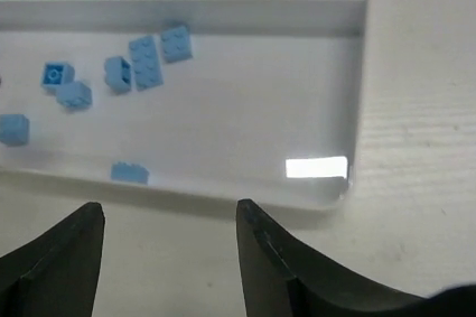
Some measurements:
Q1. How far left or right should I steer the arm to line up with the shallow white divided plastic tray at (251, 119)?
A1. Right by 4.2 cm

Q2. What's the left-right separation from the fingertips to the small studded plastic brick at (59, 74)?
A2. Left by 7.1 cm

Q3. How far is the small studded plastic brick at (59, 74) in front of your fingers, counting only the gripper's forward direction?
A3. 13.0 cm

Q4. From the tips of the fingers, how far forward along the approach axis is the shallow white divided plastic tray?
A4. 8.9 cm

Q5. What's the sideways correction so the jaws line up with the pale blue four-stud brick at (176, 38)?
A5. Right by 0.1 cm

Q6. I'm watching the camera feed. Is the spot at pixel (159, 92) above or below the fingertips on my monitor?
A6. Above

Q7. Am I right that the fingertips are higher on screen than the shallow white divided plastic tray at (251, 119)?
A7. No

